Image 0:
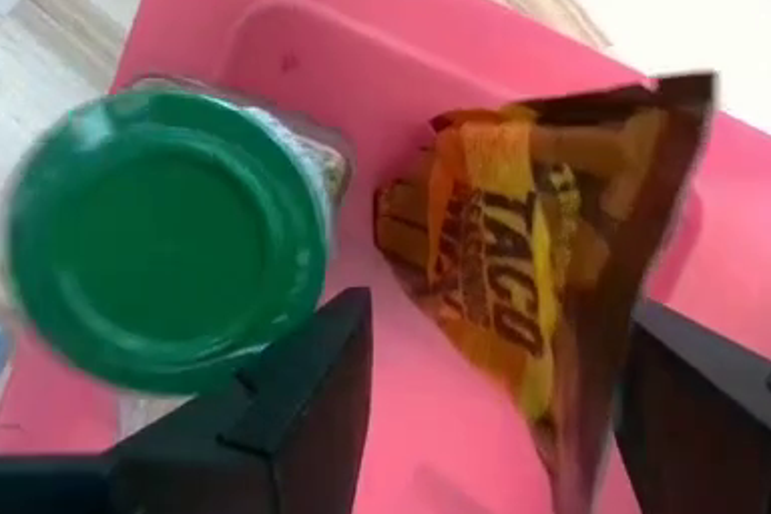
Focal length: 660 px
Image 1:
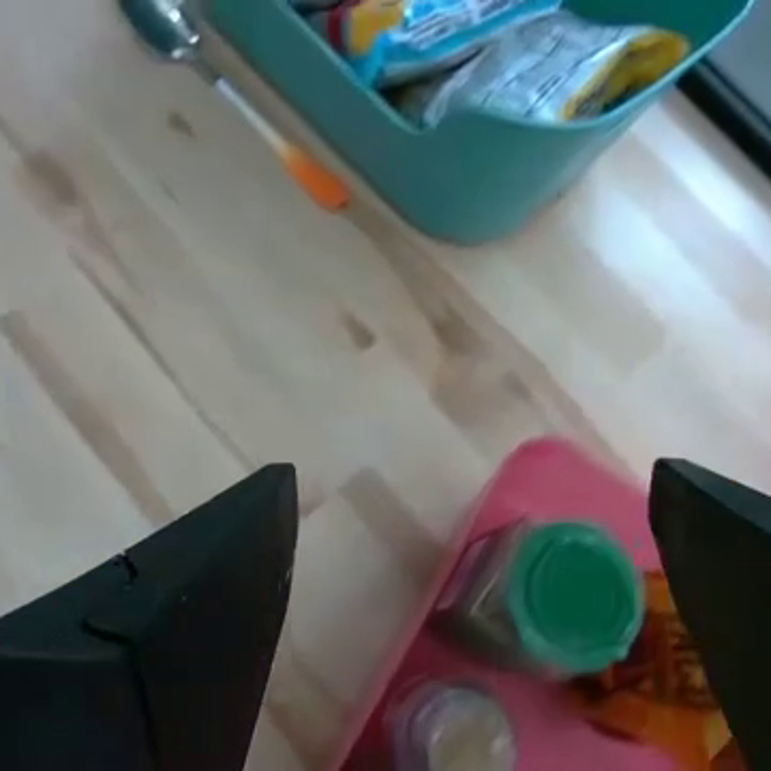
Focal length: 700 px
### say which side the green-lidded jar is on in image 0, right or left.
Left.

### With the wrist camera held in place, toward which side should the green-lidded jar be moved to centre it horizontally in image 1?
Left.

